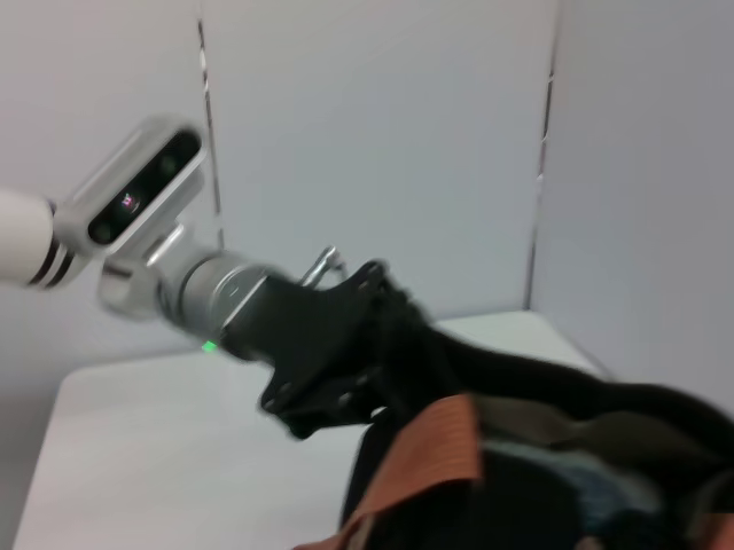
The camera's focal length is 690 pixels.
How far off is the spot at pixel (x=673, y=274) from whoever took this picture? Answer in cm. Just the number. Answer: 66.3
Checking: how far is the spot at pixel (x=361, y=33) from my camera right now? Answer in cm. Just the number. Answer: 76.1
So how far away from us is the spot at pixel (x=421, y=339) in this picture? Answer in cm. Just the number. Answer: 30.5
